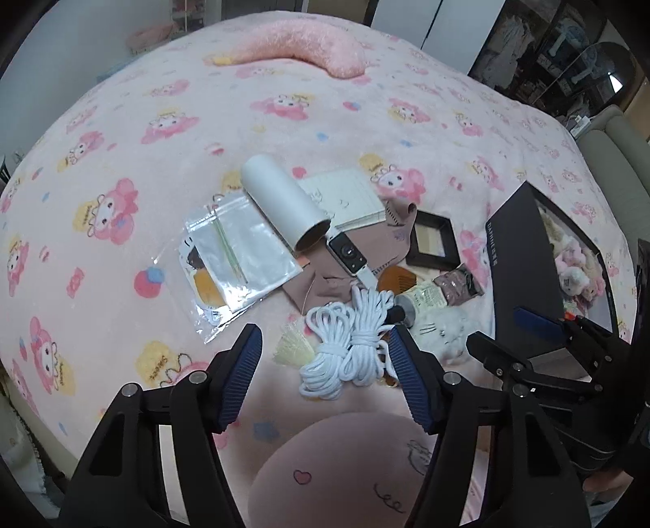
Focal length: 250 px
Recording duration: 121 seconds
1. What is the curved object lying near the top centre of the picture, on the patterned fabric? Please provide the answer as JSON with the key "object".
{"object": "pink crescent-shaped pillow"}
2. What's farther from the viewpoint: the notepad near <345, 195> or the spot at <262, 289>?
the notepad near <345, 195>
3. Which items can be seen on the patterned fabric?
A white roll, a clear plastic packet, bundled white cord, a brownish cloth, a black square frame and an open black box are among the items in view.
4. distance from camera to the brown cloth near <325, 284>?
22.0 cm
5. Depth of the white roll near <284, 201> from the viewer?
21.1 cm
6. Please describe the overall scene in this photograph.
The photograph looks down on a pale surface covered with a pink cartoon-patterned fabric, on which a pile of assorted small items has been gathered. Black gripper fingers with blue pads extend into the view from the lower edge. Cabinets and other furnishings are visible in the background.
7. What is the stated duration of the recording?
The stated duration of the recording is 121 seconds.
